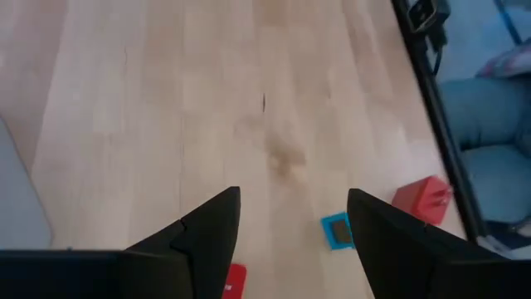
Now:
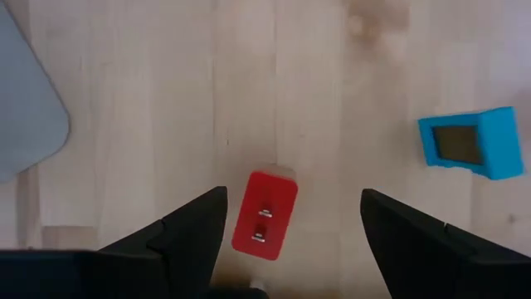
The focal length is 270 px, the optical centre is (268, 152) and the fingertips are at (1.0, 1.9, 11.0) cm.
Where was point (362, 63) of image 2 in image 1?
[280, 185]
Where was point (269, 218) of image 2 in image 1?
[229, 292]
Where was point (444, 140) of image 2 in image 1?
[336, 231]
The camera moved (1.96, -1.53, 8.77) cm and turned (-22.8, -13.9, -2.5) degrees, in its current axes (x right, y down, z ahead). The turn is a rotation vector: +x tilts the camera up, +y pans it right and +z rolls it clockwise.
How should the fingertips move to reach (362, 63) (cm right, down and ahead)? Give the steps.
Match in image 1: (280, 185)
Lens distortion: small, but there's too little parallax to triangulate reliably
Depth by eye ≈ 19.2 cm
Right of the camera = (x - centre x) * depth / focal length = (362 - 268) * 19.2 / 270 = 6.7 cm
Down from the camera = (y - centre y) * depth / focal length = (63 - 152) * 19.2 / 270 = -6.3 cm
From the fingertips = (right, down, depth) - fingertips = (6.7, -6.3, 19.2) - (1.0, 1.9, 11.0) = (5.7, -8.2, 8.2) cm
Between the fingers? no
